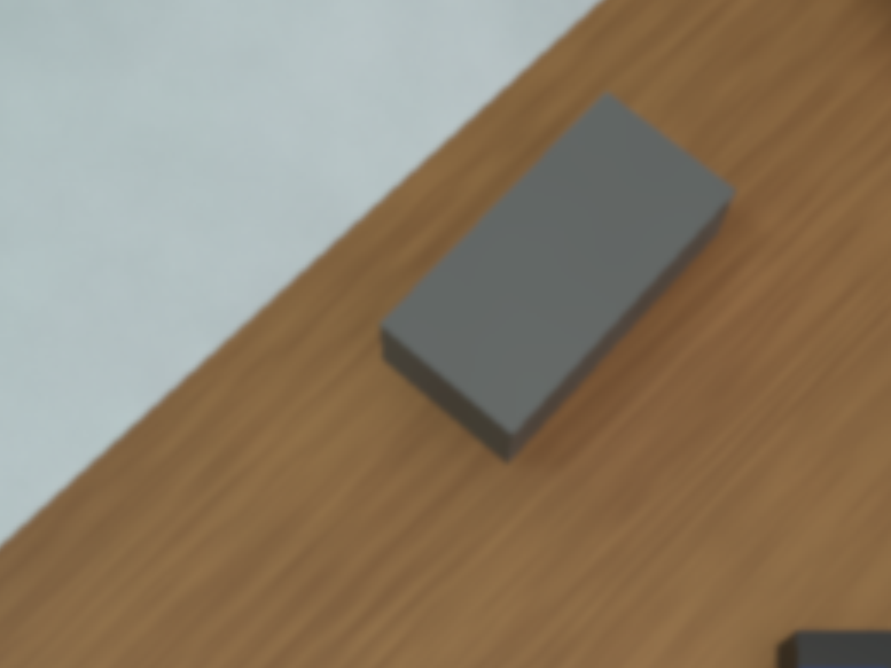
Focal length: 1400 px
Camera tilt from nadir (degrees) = 22°
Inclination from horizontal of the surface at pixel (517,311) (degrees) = 0°
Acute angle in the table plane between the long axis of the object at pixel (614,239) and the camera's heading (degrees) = 40°
